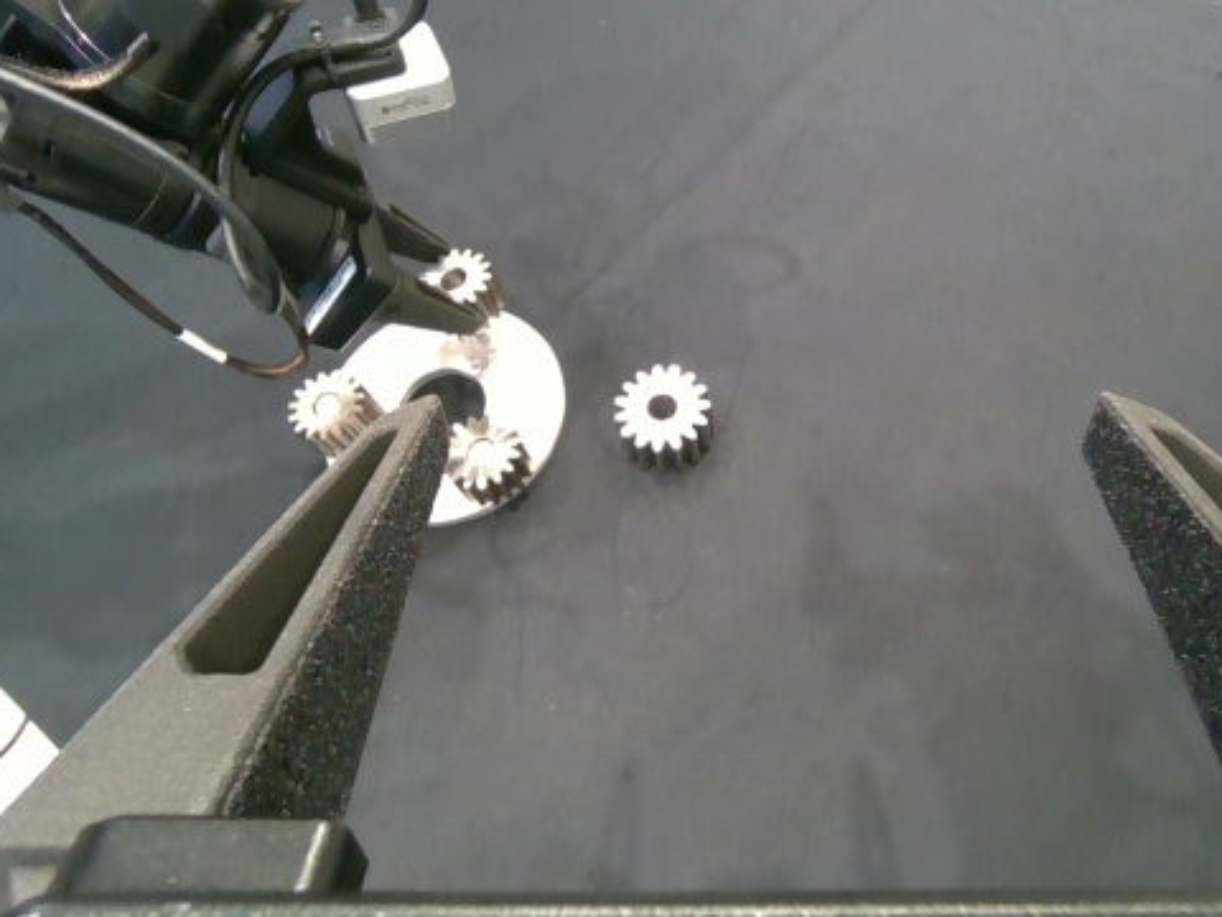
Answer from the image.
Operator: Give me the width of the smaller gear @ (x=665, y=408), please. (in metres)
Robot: 0.051 m
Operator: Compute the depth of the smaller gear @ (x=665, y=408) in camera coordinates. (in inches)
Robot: 17.5 in
